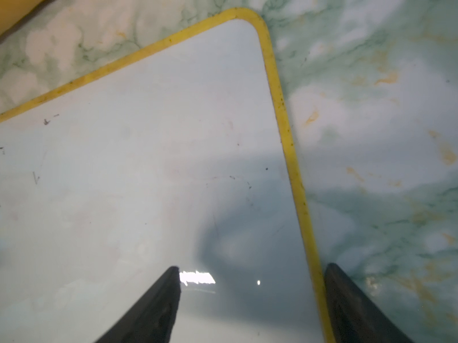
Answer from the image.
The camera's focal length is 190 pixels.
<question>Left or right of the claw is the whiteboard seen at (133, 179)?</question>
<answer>Left</answer>
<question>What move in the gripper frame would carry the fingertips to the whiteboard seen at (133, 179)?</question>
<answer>Left 7.4 centimetres, up 2.6 centimetres, forward 4.6 centimetres</answer>
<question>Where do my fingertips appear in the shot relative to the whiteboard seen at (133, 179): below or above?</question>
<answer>Below</answer>
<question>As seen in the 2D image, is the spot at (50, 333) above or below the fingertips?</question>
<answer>Below</answer>
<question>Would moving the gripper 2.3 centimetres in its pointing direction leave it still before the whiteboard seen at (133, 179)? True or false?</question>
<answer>True</answer>
